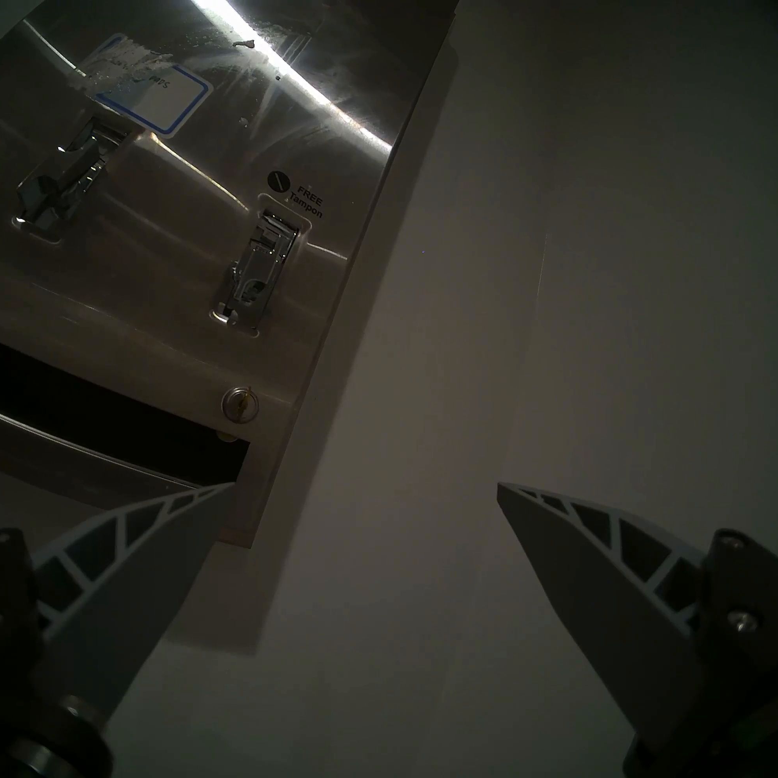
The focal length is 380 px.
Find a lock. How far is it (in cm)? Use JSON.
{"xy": [241, 404], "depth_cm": 23.2}
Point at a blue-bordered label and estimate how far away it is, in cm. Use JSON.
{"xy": [156, 97], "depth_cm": 21.3}
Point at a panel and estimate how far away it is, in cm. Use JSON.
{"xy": [176, 326], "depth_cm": 21.7}
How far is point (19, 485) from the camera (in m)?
0.205
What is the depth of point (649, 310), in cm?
37.5
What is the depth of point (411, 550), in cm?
35.2
